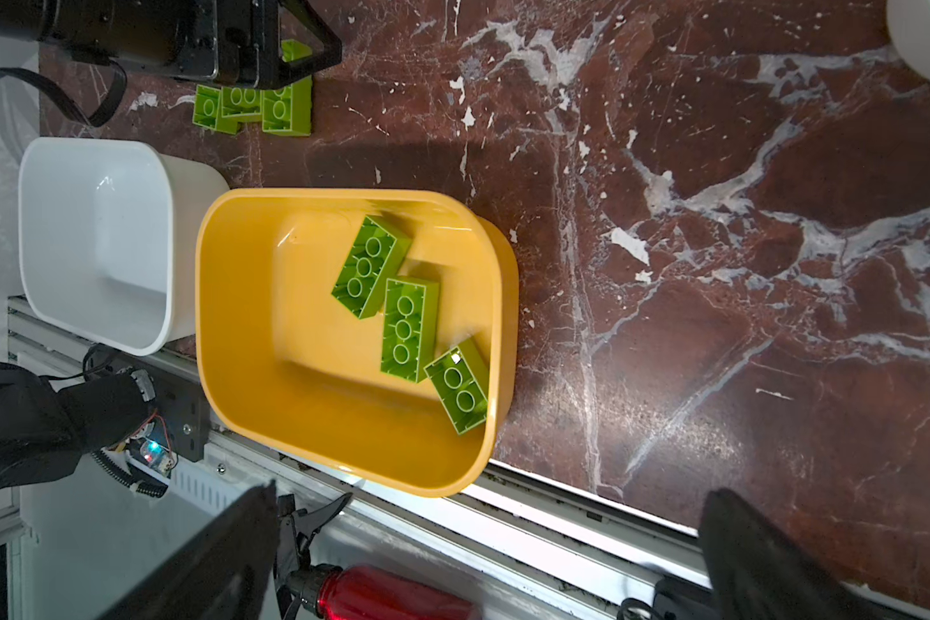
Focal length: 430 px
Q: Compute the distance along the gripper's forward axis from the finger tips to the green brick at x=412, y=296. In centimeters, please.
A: 19.0
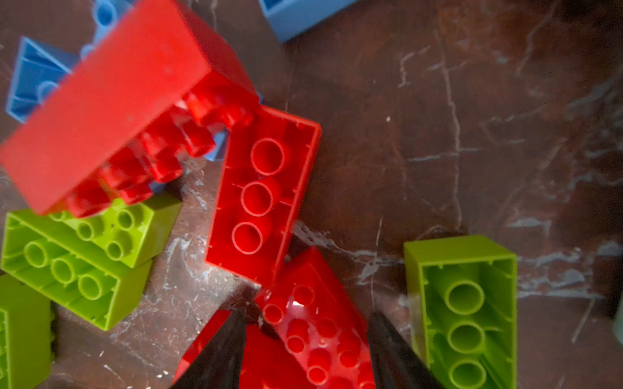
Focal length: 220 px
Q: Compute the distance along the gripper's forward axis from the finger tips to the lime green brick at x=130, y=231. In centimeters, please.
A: 2.3
